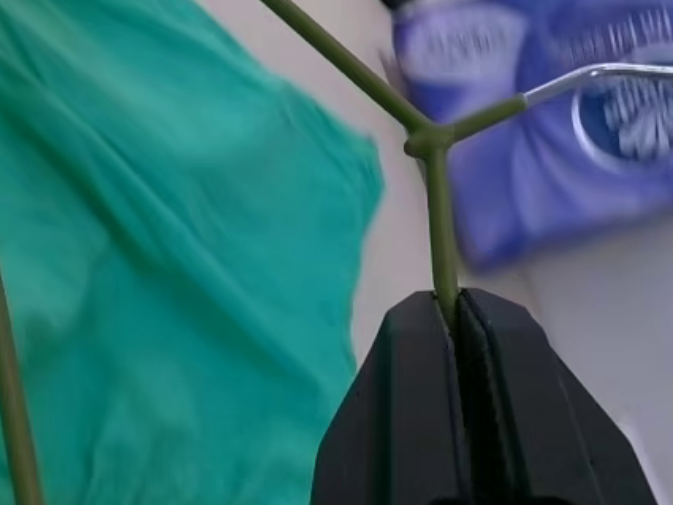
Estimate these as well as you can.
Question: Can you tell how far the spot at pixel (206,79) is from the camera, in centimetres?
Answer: 30.8

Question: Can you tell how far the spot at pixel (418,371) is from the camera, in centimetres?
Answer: 7.2

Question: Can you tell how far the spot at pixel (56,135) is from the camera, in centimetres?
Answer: 21.6

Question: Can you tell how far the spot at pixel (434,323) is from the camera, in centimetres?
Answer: 8.0

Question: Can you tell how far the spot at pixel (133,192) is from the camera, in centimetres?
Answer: 23.1

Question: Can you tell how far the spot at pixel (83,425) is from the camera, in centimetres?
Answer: 19.4

